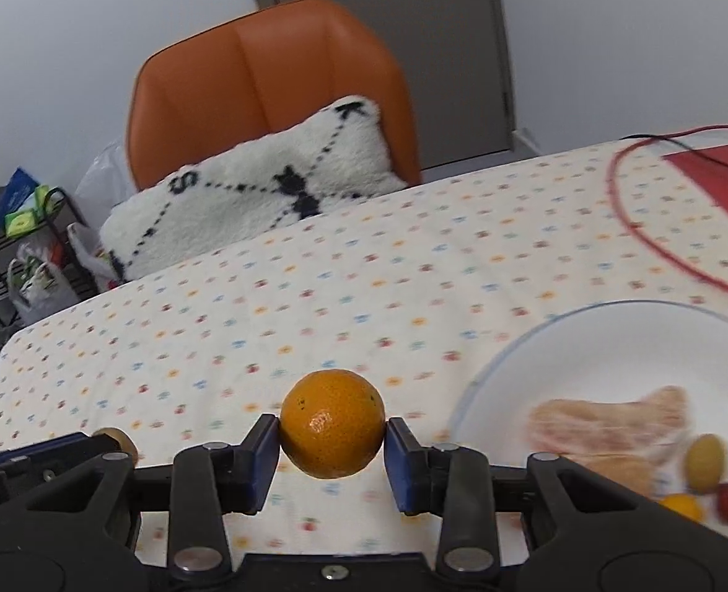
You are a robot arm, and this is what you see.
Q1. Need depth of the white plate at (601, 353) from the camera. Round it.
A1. Depth: 22 cm.

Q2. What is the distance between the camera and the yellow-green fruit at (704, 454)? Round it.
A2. That's 16 cm.

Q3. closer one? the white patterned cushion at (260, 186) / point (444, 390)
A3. Point (444, 390), it seems.

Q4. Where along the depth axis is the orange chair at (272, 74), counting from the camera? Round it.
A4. Looks like 73 cm.

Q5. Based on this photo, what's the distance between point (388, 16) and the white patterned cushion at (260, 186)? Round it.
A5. I'd say 121 cm.

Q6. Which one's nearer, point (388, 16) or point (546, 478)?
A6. Point (546, 478), by the look of it.

